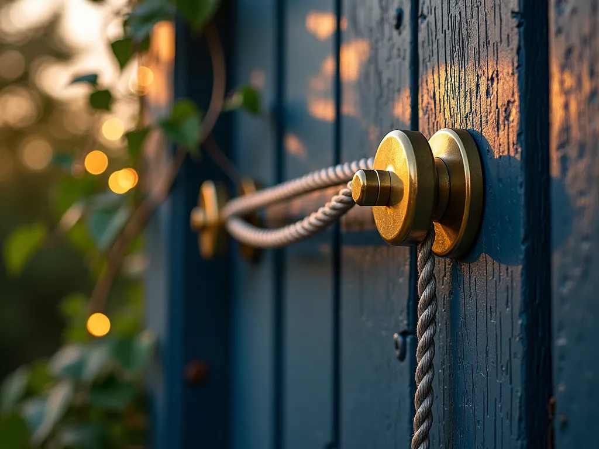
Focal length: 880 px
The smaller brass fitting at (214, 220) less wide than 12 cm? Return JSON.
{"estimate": true}
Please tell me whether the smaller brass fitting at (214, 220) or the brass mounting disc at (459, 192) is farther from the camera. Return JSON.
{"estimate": "smaller brass fitting"}
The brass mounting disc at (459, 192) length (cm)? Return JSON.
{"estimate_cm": 5.8}
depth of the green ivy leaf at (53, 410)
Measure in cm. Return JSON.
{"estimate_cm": 73.8}
